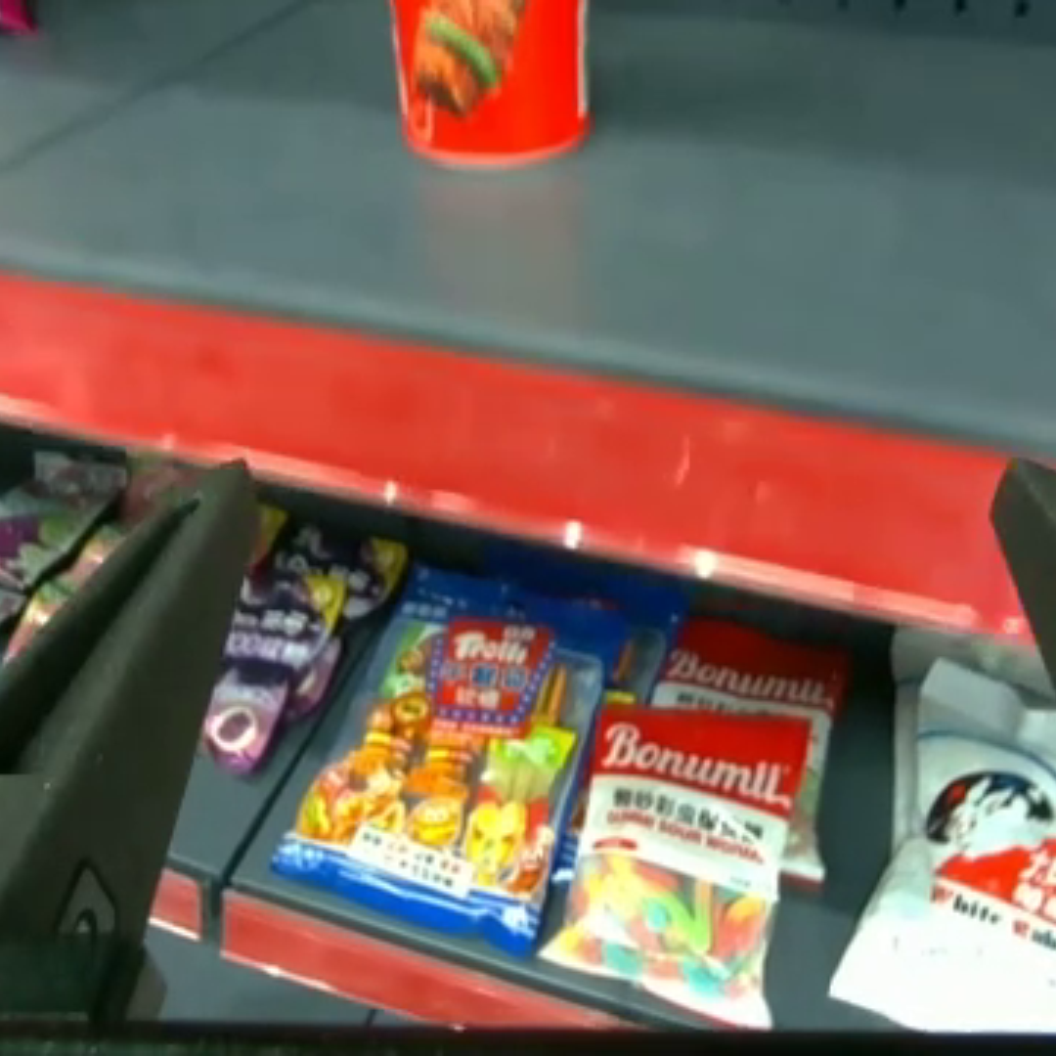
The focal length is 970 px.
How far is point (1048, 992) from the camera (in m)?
0.508
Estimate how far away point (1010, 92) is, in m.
0.368
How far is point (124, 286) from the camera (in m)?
0.259
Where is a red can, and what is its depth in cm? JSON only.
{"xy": [494, 54], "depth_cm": 28.9}
